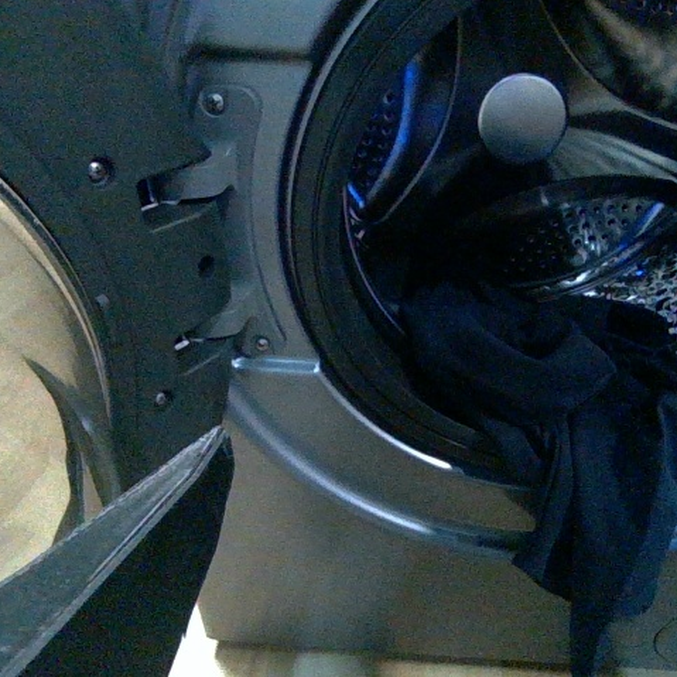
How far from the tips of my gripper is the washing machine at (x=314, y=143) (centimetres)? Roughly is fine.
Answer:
roughly 23cm
